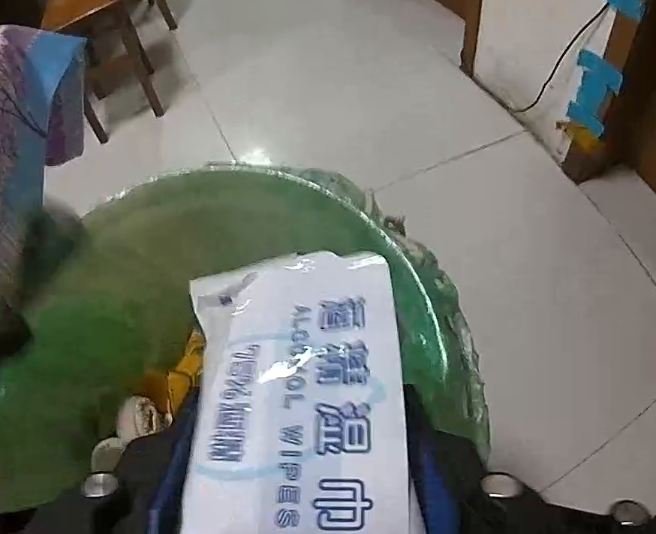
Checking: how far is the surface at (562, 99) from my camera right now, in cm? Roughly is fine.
105 centimetres
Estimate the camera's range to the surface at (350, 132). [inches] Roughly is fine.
51 inches
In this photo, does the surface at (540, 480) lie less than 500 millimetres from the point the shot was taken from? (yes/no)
no
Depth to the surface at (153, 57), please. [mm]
1635 millimetres
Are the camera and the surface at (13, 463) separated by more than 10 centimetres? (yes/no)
yes
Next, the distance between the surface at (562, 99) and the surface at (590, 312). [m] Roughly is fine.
0.55 metres
